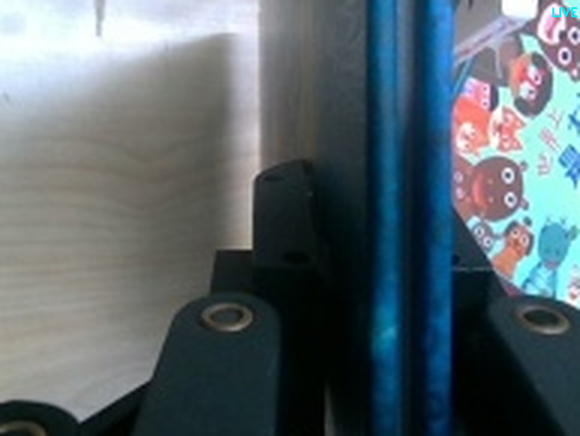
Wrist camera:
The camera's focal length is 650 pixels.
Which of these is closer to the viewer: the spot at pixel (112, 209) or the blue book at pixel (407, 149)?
the blue book at pixel (407, 149)

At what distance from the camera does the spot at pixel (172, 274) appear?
35.0 centimetres

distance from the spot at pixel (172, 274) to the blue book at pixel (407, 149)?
29.3 centimetres

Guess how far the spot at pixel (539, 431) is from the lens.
6.1 centimetres

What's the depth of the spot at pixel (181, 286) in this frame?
35.2 centimetres

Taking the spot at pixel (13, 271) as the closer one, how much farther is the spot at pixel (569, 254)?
14.2 centimetres

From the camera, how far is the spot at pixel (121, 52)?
33.5 centimetres

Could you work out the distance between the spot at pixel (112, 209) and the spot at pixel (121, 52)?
8.1 centimetres

